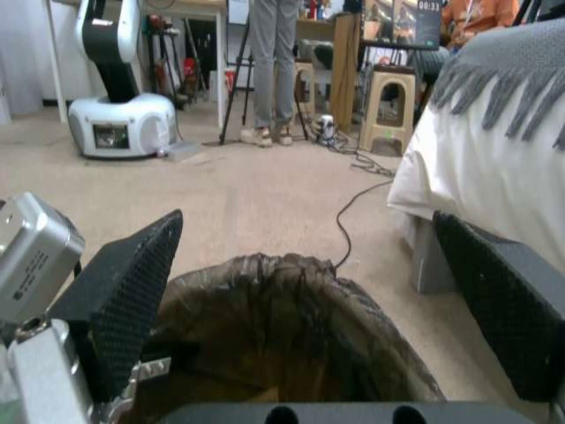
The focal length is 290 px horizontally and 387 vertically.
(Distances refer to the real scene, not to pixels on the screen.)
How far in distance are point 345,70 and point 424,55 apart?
62.4cm

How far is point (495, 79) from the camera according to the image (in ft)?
1.84

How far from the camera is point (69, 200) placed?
1.13 metres

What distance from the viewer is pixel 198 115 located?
2.57m

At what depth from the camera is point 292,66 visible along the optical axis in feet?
6.24

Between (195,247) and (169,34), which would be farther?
(169,34)

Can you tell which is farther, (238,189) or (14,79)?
(14,79)

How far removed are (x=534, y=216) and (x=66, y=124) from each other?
243.7cm

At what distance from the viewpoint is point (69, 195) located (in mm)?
1155

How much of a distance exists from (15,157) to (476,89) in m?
1.92

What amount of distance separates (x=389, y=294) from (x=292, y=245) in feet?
1.10

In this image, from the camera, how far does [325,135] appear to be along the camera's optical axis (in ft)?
6.87

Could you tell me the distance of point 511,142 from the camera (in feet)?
1.66

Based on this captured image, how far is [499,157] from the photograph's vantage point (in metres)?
0.52

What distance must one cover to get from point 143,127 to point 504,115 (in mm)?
1505

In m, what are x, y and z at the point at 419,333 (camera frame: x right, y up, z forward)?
(0.338, -0.234, 0.724)

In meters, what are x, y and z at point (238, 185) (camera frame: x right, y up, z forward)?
(-0.216, 0.083, 1.376)

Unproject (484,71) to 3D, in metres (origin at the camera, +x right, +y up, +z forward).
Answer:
(0.405, 0.207, 0.586)

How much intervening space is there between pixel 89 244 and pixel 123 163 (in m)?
0.66

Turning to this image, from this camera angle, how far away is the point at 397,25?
1.87 metres

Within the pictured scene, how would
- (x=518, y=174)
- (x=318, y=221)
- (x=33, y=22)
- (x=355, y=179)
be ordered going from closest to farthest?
(x=518, y=174) → (x=318, y=221) → (x=355, y=179) → (x=33, y=22)

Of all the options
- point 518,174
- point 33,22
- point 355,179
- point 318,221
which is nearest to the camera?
point 518,174

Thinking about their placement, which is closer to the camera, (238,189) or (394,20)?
(238,189)
